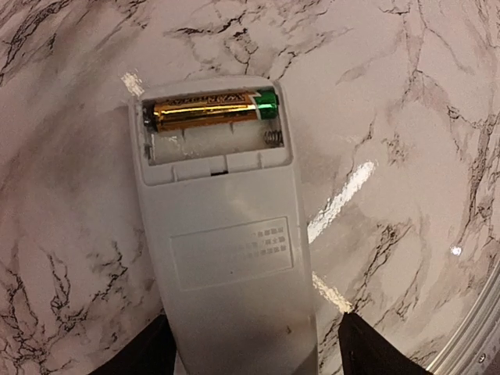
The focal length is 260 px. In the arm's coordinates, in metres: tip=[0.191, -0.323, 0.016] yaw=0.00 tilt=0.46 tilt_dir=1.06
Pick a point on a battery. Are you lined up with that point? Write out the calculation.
Battery: pixel (211, 108)
Going straight down, the gripper lands at: (257, 330)
Error right in the image: about -0.015 m
Error up in the image: about 0.081 m
Image right, in the arm's axes = (cos(yaw), sin(yaw)) = (cos(0.00), sin(0.00)) = (1.000, 0.000)
Image up, in the arm's axes = (-sin(yaw), cos(yaw)) = (0.000, 1.000)
Move = error right * image right + error up * image up = -0.015 * (1.000, 0.000) + 0.081 * (0.000, 1.000) = (-0.015, 0.081) m
Target = tip + move = (0.191, -0.323) + (-0.015, 0.081) = (0.176, -0.242) m
Distance to move = sqrt((-0.015)^2 + 0.081^2) = 0.082 m
Lined up (within 0.02 m)? 0.082 >= 0.02, so no
